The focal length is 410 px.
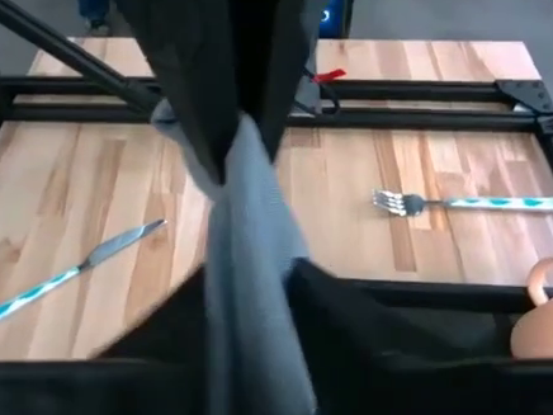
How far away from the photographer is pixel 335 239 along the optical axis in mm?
475

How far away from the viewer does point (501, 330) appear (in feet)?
1.401

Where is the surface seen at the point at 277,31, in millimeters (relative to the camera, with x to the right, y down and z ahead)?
(0, -36, 84)

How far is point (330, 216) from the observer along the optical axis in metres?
0.491

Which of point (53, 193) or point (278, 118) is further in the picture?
point (53, 193)

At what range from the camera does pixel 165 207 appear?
0.485 m

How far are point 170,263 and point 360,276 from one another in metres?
0.207

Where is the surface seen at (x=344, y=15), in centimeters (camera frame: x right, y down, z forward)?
(28.6, -82.4, 181.8)

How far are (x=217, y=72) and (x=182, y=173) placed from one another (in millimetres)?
445

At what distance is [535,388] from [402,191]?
0.496m

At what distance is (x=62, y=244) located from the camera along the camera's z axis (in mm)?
451

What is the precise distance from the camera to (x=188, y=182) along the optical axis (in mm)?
507

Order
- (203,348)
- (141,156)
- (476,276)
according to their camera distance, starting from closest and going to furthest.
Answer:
(203,348), (476,276), (141,156)

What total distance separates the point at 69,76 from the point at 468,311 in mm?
589

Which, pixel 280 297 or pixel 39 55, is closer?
pixel 280 297

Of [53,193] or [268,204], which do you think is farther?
[53,193]

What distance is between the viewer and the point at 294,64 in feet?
0.299

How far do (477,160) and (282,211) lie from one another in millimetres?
517

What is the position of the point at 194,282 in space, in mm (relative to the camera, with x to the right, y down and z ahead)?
(-18, 16, 87)

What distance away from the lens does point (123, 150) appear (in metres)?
0.527

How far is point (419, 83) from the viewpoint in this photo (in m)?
0.596

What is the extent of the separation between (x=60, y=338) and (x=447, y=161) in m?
0.494

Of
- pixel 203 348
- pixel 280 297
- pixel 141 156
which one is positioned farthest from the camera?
pixel 141 156
